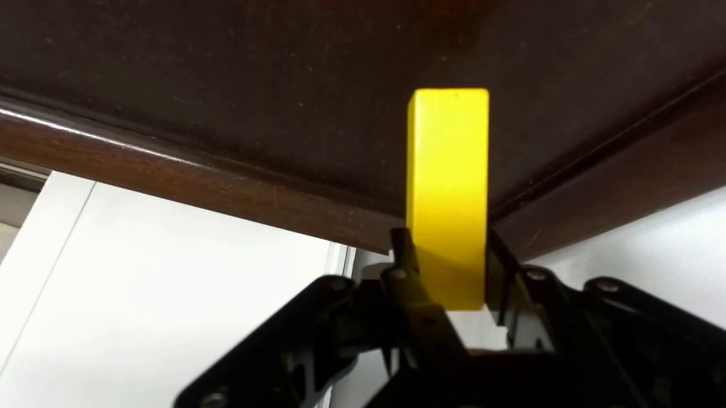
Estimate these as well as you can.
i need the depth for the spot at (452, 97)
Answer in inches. Approximately 5.7 inches.
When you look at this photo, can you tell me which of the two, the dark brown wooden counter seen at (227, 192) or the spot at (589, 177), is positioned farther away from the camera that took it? The dark brown wooden counter seen at (227, 192).
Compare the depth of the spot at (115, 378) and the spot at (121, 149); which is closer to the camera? The spot at (121, 149).
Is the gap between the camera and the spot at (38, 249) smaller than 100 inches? Yep.
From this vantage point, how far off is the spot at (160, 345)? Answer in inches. Approximately 45.2 inches.
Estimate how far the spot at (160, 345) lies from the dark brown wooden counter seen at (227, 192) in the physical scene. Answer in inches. Approximately 41.8 inches.
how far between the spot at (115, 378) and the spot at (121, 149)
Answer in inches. Approximately 43.0 inches.
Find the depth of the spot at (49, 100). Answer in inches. Approximately 10.0 inches.
